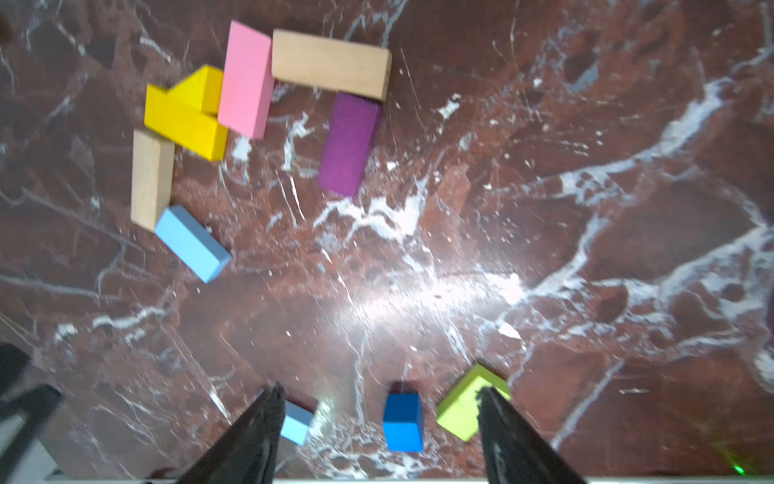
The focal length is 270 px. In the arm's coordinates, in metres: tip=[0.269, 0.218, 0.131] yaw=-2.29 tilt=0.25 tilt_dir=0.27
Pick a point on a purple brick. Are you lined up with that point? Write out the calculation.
Purple brick: at (356, 111)
Spot straight below the gripper: (416, 258)
Error right in the image ≈ -0.042 m
Error up in the image ≈ 0.096 m
Image right, in the arm's axes = (cos(yaw), sin(yaw)) = (cos(-2.29), sin(-2.29)) = (-0.659, -0.752)
Image up, in the arm's axes = (-sin(yaw), cos(yaw)) = (0.752, -0.659)
Move = error right · image right + error up · image up = -0.042 · (-0.659, -0.752) + 0.096 · (0.752, -0.659) = (0.100, -0.032) m
New position = tip + move = (0.269, 0.218) + (0.100, -0.032) = (0.369, 0.186) m
Length of the move = √(0.100² + (-0.032)²) = 0.105 m
Lined up (within 0.02 m)? 0.105 ≥ 0.02, so no
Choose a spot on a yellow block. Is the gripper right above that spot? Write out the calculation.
Yellow block: at (192, 128)
Spot straight below the gripper: (416, 258)
Error right in the image ≈ -0.171 m
Error up in the image ≈ 0.088 m
Image right, in the arm's axes = (cos(yaw), sin(yaw)) = (cos(-2.29), sin(-2.29)) = (-0.659, -0.752)
Image up, in the arm's axes = (-sin(yaw), cos(yaw)) = (0.752, -0.659)
Move = error right · image right + error up · image up = -0.171 · (-0.659, -0.752) + 0.088 · (0.752, -0.659) = (0.179, 0.071) m
New position = tip + move = (0.269, 0.218) + (0.179, 0.071) = (0.448, 0.289) m
Length of the move = √(0.179² + 0.071²) = 0.193 m
Lined up (within 0.02 m)? 0.193 ≥ 0.02, so no
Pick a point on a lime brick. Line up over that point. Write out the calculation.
Lime brick: at (458, 409)
Spot straight below the gripper: (416, 258)
Error right in the image ≈ 0.040 m
Error up in the image ≈ -0.116 m
Image right, in the arm's axes = (cos(yaw), sin(yaw)) = (cos(-2.29), sin(-2.29)) = (-0.659, -0.752)
Image up, in the arm's axes = (-sin(yaw), cos(yaw)) = (0.752, -0.659)
Move = error right · image right + error up · image up = 0.040 · (-0.659, -0.752) + (-0.116) · (0.752, -0.659) = (-0.114, 0.046) m
New position = tip + move = (0.269, 0.218) + (-0.114, 0.046) = (0.155, 0.264) m
Length of the move = √((-0.114)² + 0.046²) = 0.123 m
Already lined up (within 0.02 m)? 0.123 ≥ 0.02, so no
